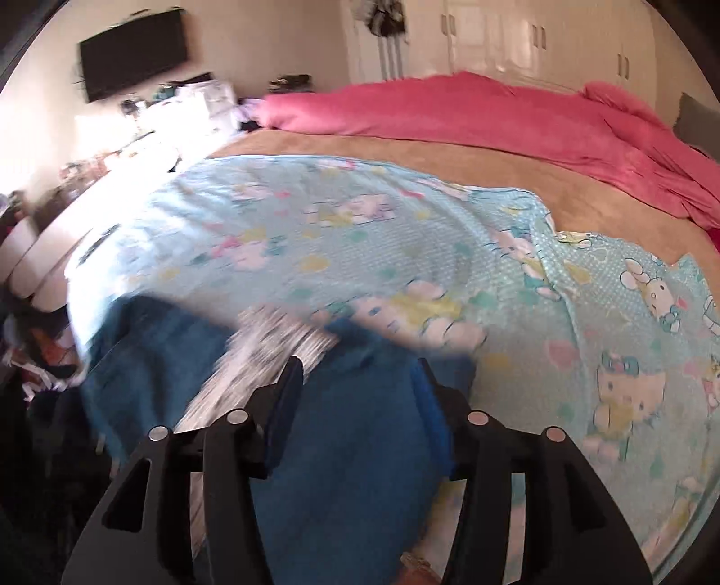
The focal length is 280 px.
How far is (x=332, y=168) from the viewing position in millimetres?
481

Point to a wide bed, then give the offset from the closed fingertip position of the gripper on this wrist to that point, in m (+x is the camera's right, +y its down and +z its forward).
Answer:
(405,148), offset (0.104, -0.358, 0.406)

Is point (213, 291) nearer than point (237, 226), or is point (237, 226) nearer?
point (213, 291)

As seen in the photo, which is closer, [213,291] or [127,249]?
[213,291]

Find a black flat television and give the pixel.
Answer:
(135, 53)

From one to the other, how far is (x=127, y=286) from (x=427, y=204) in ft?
1.505

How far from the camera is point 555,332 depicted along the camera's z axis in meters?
0.196

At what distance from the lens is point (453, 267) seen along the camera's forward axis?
0.262m

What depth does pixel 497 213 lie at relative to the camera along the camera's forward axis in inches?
12.56

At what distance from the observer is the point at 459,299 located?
0.768 ft

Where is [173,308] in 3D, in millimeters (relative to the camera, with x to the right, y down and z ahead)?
(-186, 13, 236)

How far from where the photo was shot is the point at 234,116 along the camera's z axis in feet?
4.615

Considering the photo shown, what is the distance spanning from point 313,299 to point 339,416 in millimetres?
124

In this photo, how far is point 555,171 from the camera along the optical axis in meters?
0.436

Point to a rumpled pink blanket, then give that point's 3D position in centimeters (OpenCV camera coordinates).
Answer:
(517, 112), at (38.9, -44.5, 47.4)

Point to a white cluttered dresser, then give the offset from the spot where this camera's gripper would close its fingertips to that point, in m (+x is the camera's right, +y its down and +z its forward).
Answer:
(198, 101), offset (-0.941, -1.191, 0.992)

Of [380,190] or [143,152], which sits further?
[143,152]

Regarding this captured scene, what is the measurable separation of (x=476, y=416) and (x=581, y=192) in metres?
0.552

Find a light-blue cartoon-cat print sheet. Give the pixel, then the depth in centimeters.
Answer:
(360, 234), 31.9 centimeters

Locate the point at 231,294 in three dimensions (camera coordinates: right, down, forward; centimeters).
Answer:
(-13.7, -0.3, 28.0)

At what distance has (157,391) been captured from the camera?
18.4cm

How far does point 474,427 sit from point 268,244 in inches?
12.67
